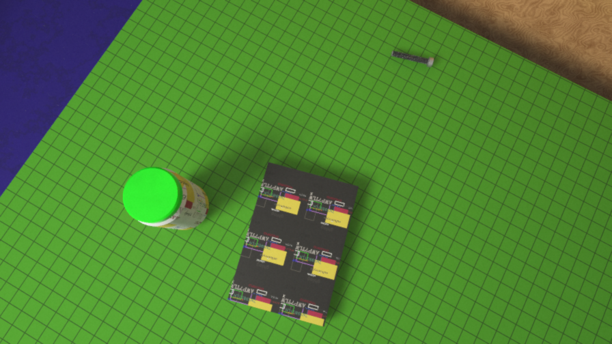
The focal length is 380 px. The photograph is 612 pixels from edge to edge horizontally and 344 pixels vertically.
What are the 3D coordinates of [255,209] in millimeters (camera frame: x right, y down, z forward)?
(-72, 53, 536)

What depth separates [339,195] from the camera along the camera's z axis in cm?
54.2

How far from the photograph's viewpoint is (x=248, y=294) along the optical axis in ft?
1.687

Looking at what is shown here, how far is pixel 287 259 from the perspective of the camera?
0.524 m

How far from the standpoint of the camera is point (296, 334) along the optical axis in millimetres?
532

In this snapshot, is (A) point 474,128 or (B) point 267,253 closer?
(B) point 267,253

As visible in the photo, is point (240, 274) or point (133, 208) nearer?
point (133, 208)

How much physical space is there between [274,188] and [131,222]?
216 millimetres

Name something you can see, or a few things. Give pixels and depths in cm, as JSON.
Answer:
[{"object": "jar", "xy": [164, 199], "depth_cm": 42.6}, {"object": "bolt", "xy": [414, 58], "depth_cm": 60.3}, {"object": "book", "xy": [294, 244], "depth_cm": 52.8}]

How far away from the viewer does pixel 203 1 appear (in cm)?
62.7

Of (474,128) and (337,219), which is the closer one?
(337,219)

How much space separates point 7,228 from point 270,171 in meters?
0.389

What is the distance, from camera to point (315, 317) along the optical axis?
0.510m

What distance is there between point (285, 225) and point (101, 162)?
0.295 meters

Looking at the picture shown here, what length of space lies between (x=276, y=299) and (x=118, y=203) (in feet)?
0.895

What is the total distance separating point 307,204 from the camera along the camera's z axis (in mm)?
539

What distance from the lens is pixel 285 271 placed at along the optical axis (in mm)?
521

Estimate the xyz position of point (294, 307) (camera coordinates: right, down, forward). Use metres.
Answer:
(-0.015, 0.182, 0.512)
